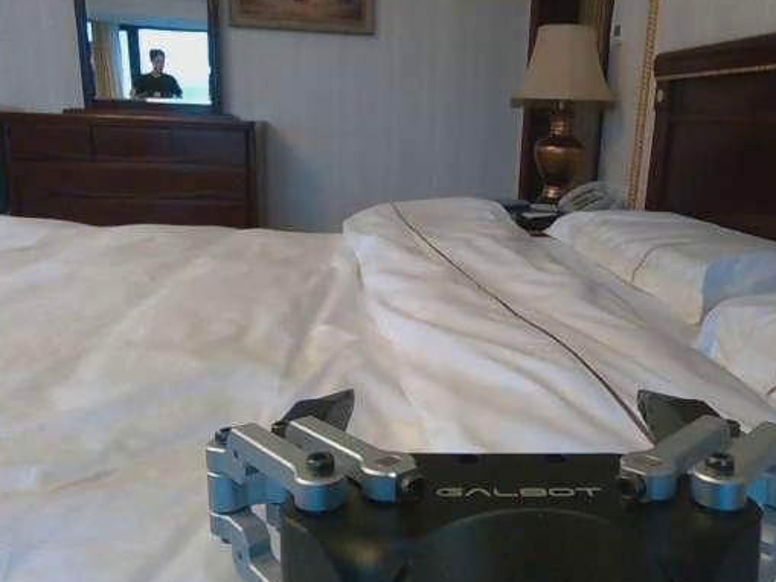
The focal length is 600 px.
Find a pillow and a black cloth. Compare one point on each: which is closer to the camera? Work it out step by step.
Pillow: at (694, 264), depth ≈ 127.2 cm
Black cloth: at (148, 86), depth ≈ 326.4 cm
Depths: 127.2 < 326.4
Closer: pillow
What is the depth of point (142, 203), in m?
2.98
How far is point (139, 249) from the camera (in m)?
1.32
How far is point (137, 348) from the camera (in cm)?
80.2
